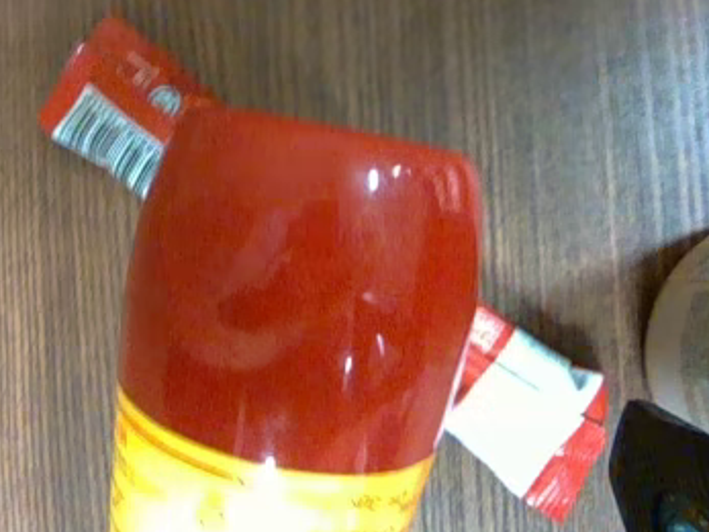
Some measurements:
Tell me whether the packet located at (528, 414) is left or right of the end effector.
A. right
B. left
A

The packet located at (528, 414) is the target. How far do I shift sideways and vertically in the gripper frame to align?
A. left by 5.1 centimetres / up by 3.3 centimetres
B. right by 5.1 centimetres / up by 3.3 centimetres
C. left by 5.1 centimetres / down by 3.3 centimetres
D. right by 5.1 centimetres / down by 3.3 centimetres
D

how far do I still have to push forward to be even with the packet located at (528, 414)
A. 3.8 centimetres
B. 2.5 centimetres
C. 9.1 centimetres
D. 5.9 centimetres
A

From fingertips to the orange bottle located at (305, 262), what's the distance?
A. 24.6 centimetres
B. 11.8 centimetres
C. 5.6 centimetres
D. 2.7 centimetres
D

